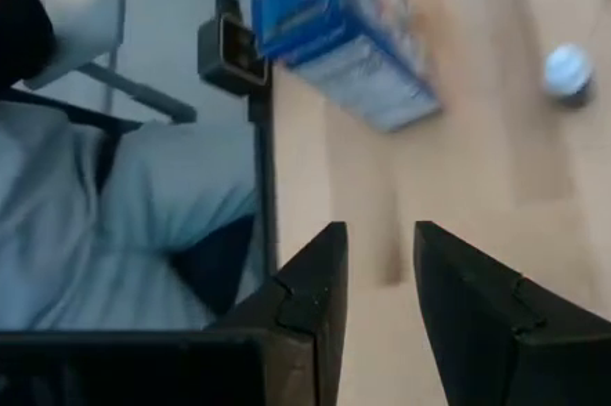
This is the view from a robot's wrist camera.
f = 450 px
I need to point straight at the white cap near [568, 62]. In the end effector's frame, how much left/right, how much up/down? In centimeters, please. 8.9 cm to the right; 2.9 cm up.
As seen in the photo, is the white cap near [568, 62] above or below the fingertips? Above.
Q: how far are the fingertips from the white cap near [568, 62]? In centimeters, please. 13.6 cm.
